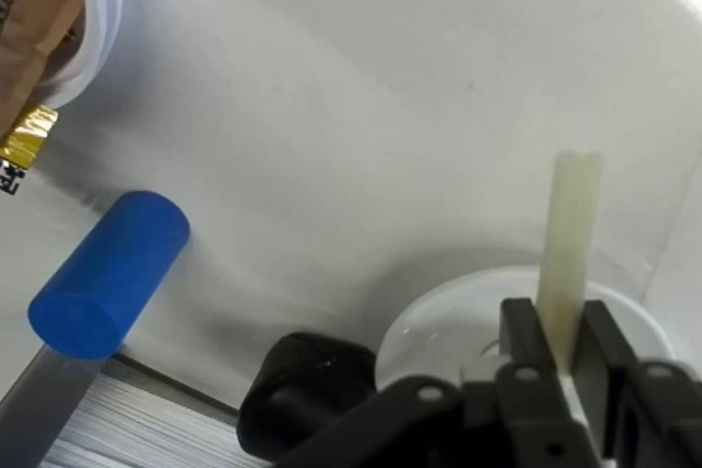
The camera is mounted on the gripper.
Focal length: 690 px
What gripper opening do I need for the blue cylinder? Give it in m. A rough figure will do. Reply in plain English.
Approximately 0.03 meters.
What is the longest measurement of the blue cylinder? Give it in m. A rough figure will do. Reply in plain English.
I'd say 0.07 meters.
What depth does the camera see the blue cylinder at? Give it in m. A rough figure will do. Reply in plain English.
Somewhere near 0.22 meters.
